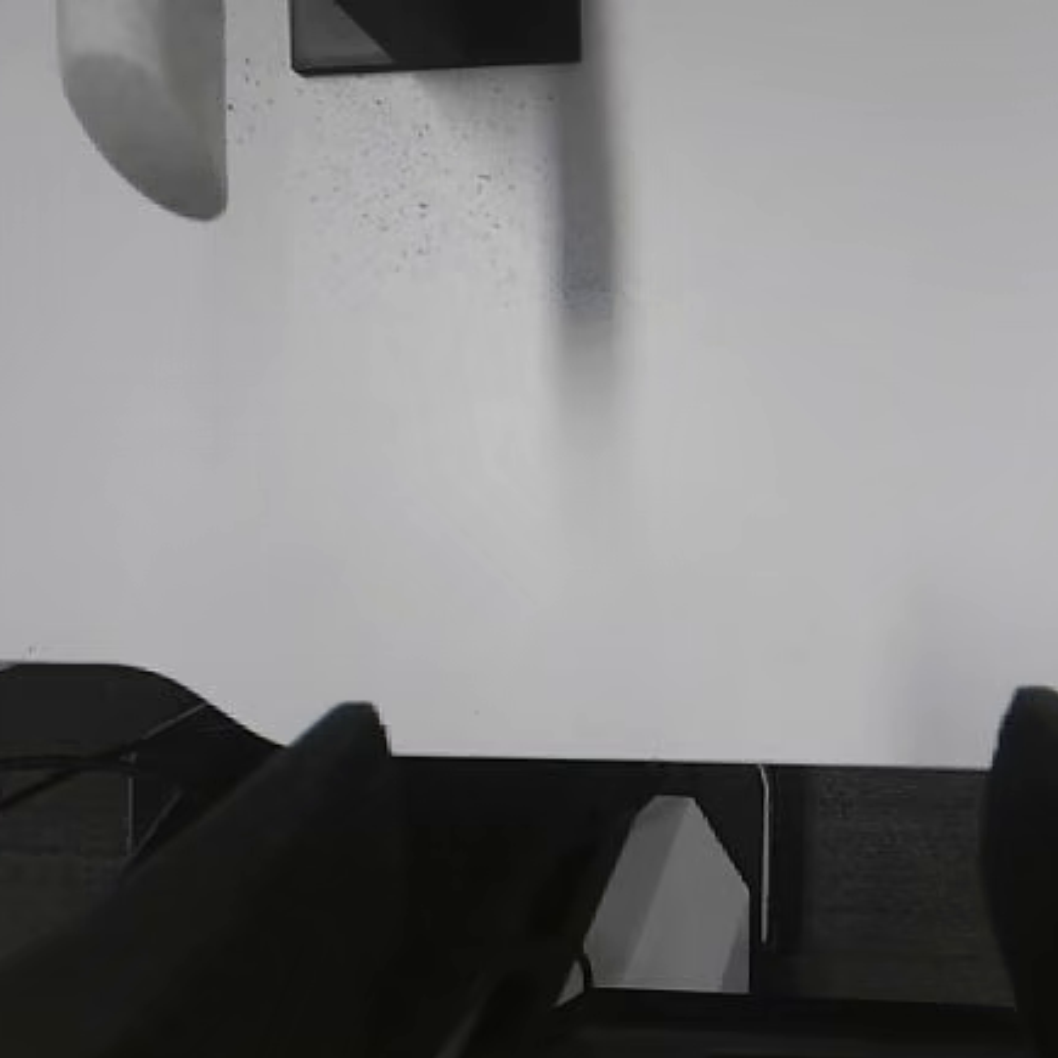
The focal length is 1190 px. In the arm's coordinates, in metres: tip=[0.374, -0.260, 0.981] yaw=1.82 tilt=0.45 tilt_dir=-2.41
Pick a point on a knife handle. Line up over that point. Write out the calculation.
Knife handle: at (144, 98)
Going straight down, the gripper lands at: (843, 613)
Gap right in the picture ≈ -0.088 m
Gap up in the picture ≈ 0.086 m
Picture right, in the arm's axes = (cos(yaw), sin(yaw)) = (cos(1.82), sin(1.82)) = (-0.247, 0.969)
Picture up, in the arm's axes = (-sin(yaw), cos(yaw)) = (-0.969, -0.247)
Move = gap right × picture right + gap up × picture up = -0.088 × (-0.247, 0.969) + 0.086 × (-0.969, -0.247) = (-0.062, -0.107) m
Goal = tip + move = (0.374, -0.260) + (-0.062, -0.107) = (0.312, -0.367) m
Length of the move = √((-0.062)² + (-0.107)²) = 0.124 m
Lined up to begin with (within 0.02 m)? 0.124 ≥ 0.02, so no
